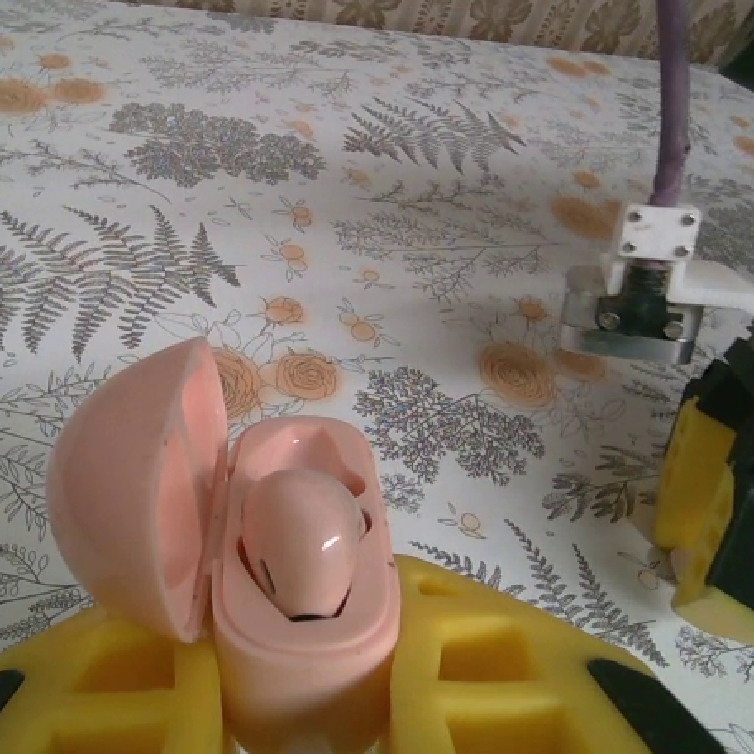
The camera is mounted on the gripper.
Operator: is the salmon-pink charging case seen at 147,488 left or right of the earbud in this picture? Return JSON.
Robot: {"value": "left"}
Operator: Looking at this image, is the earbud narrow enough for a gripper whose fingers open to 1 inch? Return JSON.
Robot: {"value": true}
